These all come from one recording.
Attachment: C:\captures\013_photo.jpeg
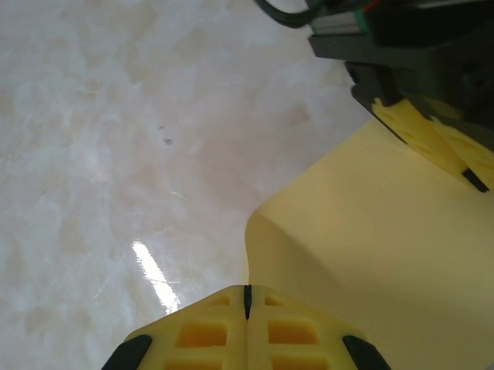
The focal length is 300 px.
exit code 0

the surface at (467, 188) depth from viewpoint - 13 centimeters
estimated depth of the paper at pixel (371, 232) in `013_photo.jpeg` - 13 centimeters
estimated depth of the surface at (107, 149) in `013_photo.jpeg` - 17 centimeters
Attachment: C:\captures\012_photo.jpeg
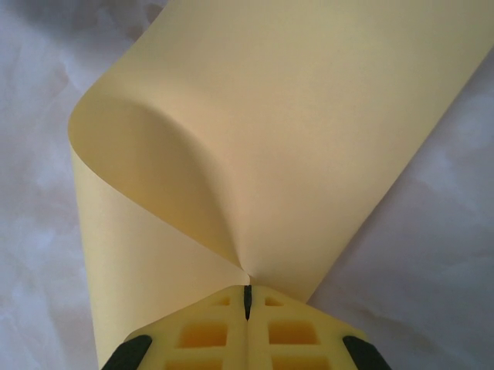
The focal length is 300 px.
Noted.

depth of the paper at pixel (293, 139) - 9 centimeters
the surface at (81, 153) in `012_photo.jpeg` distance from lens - 11 centimeters
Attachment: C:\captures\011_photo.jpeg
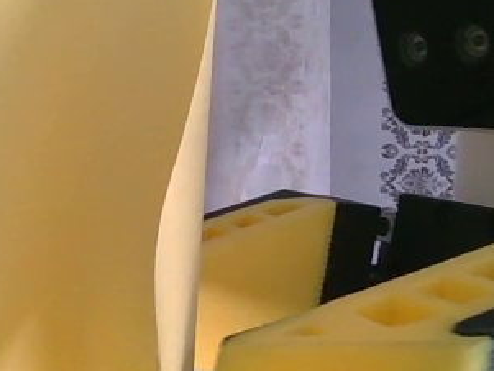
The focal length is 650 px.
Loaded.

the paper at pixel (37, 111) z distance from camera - 11 centimeters
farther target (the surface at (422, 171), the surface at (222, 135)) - The surface at (422, 171)
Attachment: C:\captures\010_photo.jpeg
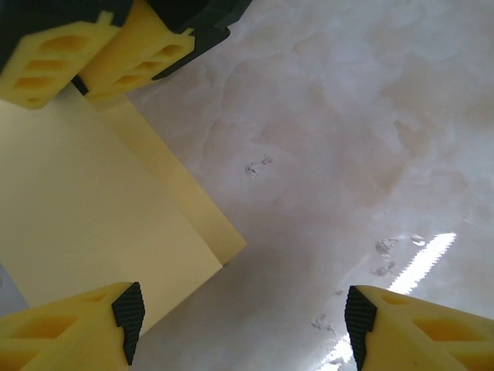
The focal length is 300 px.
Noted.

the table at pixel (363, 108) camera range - 15 centimeters
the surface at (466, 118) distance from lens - 15 centimeters
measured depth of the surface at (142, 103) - 16 centimeters
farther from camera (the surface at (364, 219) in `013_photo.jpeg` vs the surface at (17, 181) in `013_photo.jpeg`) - The surface at (17, 181) in `013_photo.jpeg`
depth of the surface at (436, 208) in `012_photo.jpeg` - 8 centimeters
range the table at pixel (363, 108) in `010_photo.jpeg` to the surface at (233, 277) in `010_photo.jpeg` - 10 centimeters
